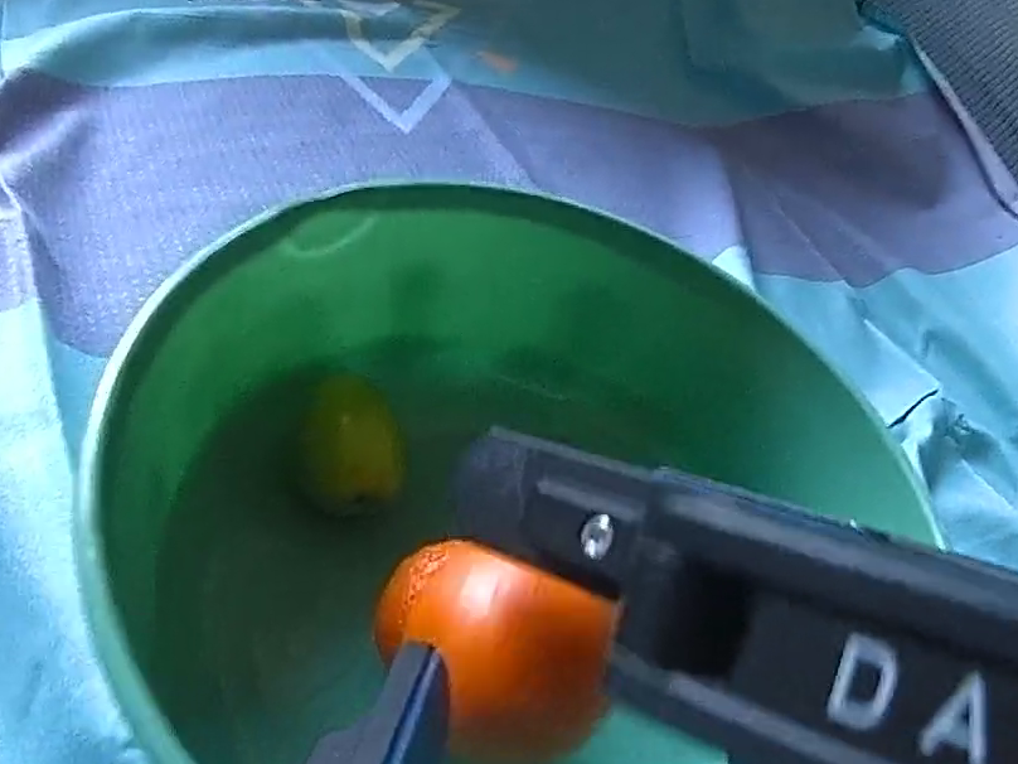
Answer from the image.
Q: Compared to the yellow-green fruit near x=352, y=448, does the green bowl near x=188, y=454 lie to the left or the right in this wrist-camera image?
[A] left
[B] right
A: [A]
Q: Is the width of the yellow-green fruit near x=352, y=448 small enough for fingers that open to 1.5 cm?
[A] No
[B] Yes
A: [A]
